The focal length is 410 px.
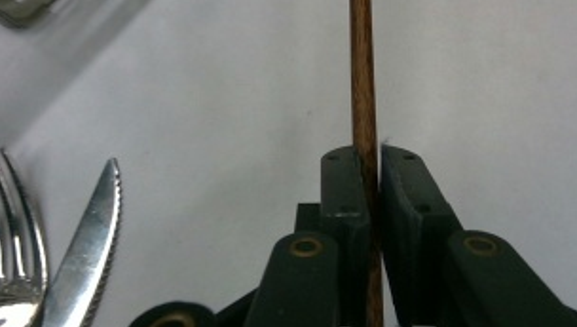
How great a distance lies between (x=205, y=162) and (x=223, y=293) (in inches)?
1.72

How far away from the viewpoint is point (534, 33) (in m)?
0.143

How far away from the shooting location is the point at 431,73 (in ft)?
0.472

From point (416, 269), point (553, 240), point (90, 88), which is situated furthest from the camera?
point (90, 88)

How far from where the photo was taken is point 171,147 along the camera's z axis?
0.147m

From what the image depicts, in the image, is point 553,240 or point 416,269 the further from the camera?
point 553,240

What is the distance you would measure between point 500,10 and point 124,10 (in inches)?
5.51

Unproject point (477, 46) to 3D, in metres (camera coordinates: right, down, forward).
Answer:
(0.070, -0.043, 0.144)

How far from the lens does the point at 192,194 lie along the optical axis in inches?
5.64

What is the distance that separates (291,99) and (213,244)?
5.6cm

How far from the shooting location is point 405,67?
0.476 feet

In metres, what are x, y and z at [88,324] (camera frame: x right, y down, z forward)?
(-0.063, 0.051, 0.139)

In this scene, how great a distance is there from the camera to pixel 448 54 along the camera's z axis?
0.145 metres

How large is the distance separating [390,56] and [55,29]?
0.122 metres

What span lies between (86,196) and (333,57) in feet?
0.318

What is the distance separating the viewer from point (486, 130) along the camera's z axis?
5.47 inches

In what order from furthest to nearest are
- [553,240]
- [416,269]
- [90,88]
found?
[90,88] > [553,240] > [416,269]

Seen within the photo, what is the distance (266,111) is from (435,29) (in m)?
0.069

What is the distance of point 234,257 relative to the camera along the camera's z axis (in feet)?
0.455

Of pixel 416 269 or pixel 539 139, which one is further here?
pixel 539 139

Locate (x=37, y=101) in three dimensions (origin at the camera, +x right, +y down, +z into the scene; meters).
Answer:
(-0.087, -0.022, 0.153)

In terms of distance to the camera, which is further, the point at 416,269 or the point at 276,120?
the point at 276,120

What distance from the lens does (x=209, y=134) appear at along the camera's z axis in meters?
0.146
